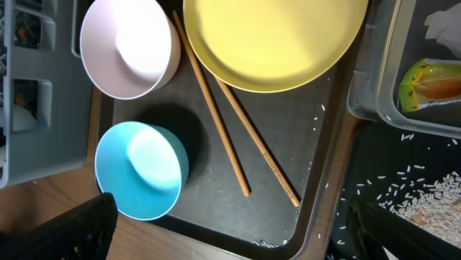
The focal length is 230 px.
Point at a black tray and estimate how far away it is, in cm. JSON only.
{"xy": [226, 219], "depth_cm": 30.2}
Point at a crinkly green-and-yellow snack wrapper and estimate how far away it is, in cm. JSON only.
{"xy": [429, 87], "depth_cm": 20.9}
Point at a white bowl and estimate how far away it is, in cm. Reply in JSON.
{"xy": [130, 44], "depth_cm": 30.3}
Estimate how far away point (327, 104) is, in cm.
25.1
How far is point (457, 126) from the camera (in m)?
0.217
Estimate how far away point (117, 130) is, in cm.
27.9
